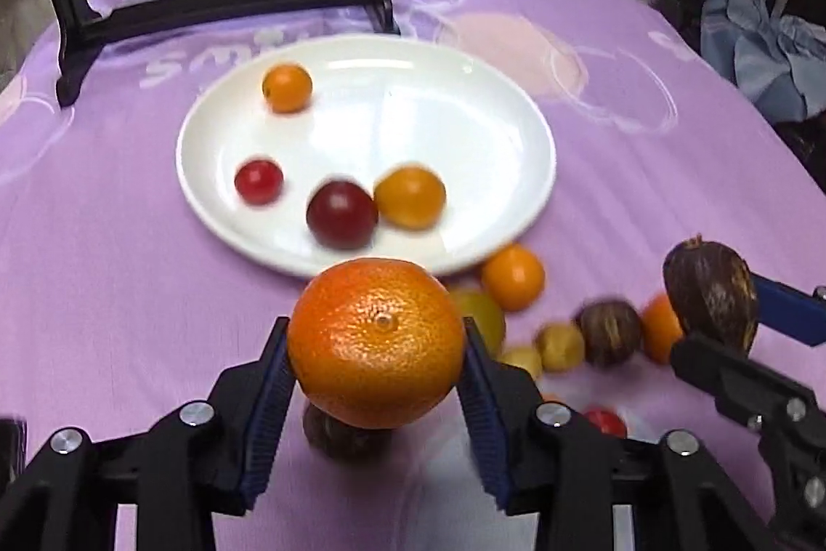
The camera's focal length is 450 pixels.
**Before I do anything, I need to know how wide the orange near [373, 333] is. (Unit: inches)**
1.7 in

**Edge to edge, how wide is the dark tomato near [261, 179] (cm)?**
3.0 cm

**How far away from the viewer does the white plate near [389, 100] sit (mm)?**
355 mm

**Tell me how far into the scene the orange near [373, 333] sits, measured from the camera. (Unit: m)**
0.095 m

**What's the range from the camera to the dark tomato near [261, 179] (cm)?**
26.2 cm

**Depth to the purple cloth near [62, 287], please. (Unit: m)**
0.232 m

